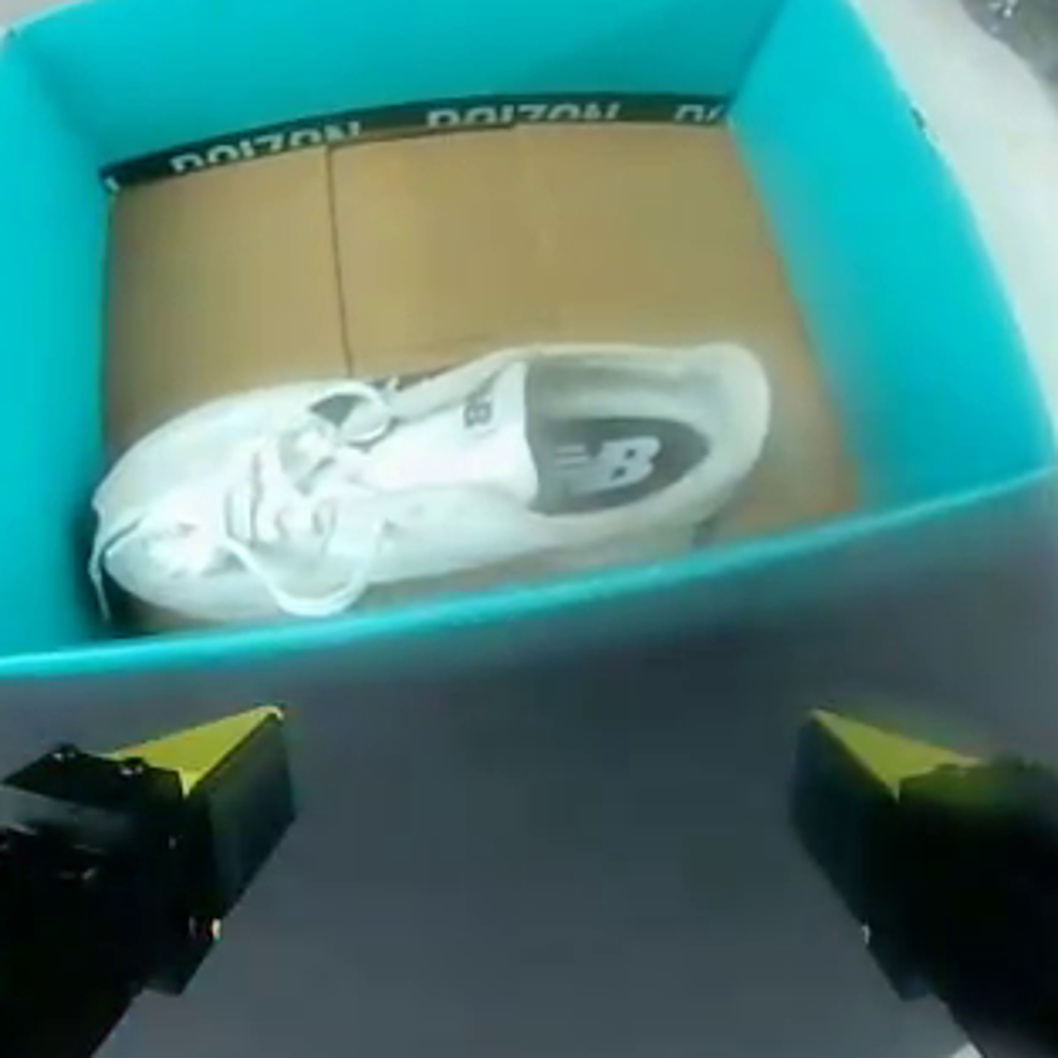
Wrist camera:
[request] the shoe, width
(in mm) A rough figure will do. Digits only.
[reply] 70
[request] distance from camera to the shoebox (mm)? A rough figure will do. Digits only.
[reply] 187
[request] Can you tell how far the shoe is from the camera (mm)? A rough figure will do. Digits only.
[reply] 241
